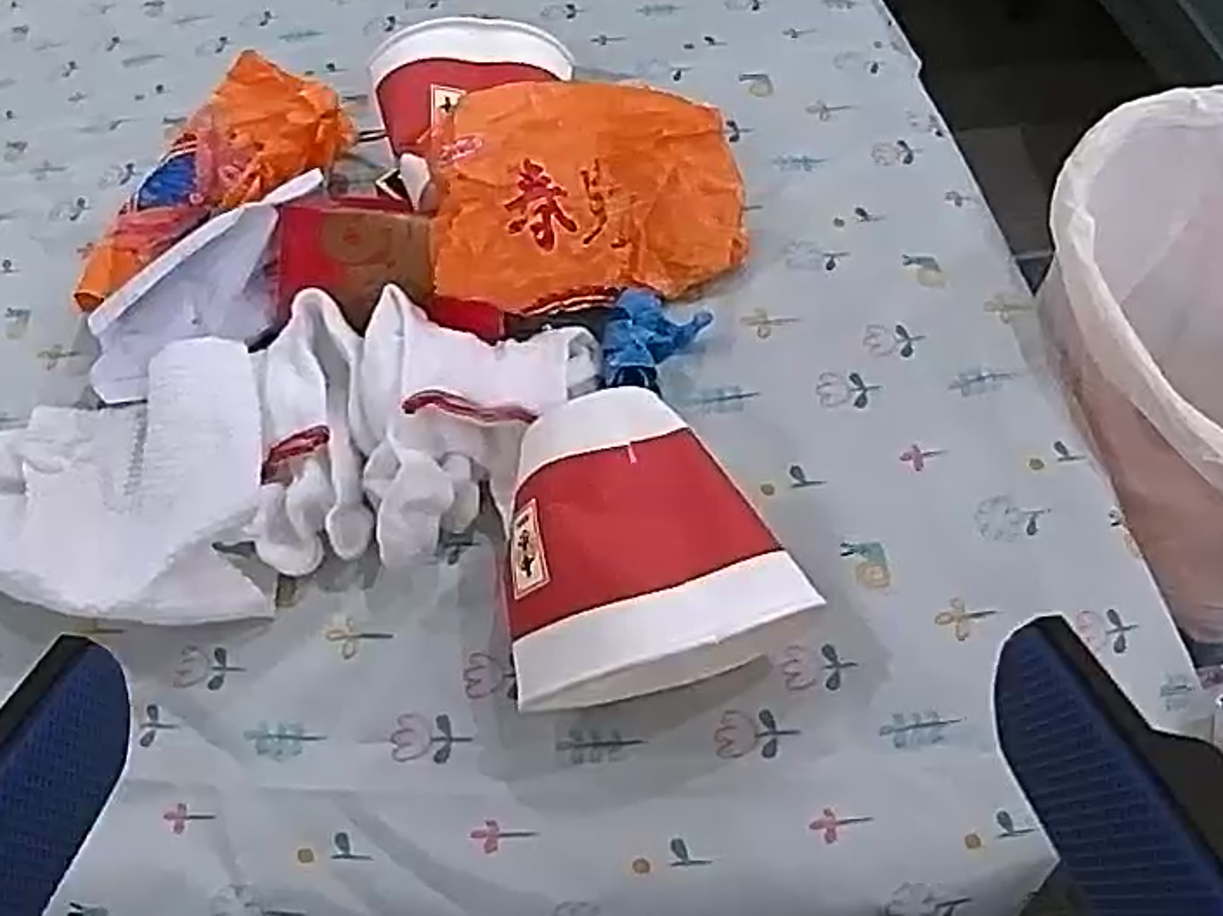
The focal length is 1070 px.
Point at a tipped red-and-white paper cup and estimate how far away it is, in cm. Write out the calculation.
Position in the image: (638, 558)
Endpoints: (609, 388), (678, 689)
Apparent size = √((678 − 609)² + (689 − 388)²) = 309 px
Physical size ≈ 9.3 cm
Distance from the camera = focal length × physical size ÷ apparent size = 1070 × 9.3 ÷ 309 = 32.2 cm
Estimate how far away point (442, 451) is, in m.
0.343
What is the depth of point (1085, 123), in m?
1.121
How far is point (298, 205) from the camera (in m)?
0.390
